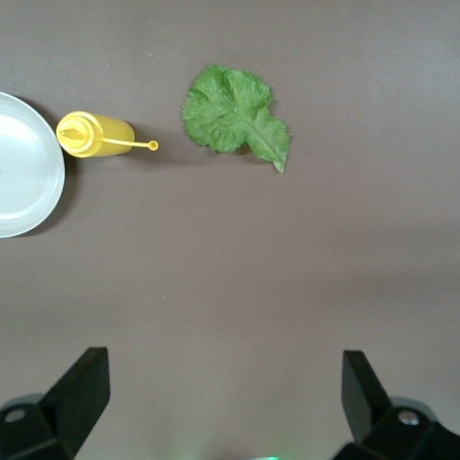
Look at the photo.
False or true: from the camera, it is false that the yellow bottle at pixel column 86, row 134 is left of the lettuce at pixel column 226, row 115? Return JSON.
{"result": "false"}
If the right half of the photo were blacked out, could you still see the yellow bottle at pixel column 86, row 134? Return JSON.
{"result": "yes"}
